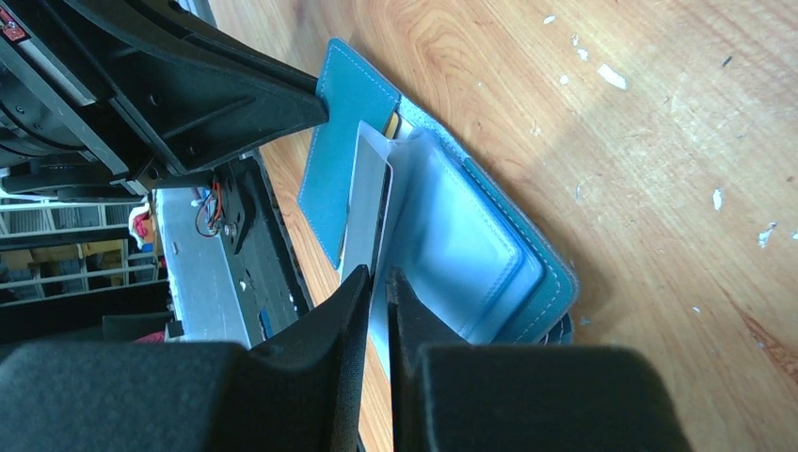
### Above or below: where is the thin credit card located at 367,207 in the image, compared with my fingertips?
above

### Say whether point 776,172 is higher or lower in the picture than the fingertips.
higher

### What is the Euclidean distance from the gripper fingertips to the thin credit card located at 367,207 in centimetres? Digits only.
2.8

